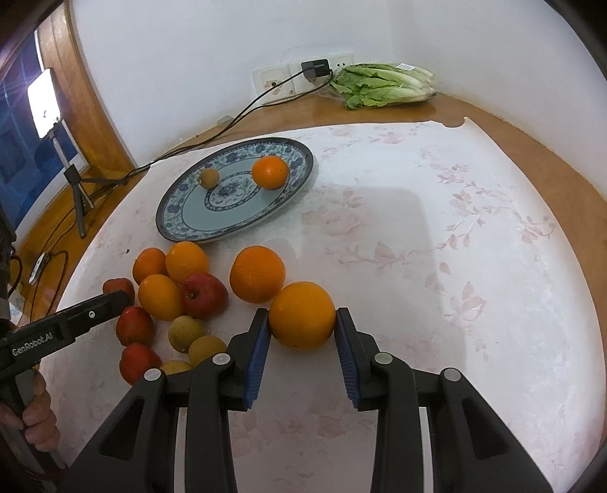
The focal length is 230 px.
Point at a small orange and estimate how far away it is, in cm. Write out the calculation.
Location: (258, 272)
Opposite edges: (246, 301), (268, 248)
Apparent size = √((268 - 246)² + (301 - 248)²) = 57 px
True size ≈ 3.4 cm
Depth = focal length × true size / apparent size = 230 × 3.4 / 57 = 13.7 cm
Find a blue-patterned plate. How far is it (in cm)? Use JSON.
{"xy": [192, 212], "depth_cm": 22.1}
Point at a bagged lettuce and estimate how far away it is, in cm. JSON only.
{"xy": [365, 84], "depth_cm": 33.4}
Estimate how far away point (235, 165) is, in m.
0.27
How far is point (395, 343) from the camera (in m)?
0.12
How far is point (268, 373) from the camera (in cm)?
11.9
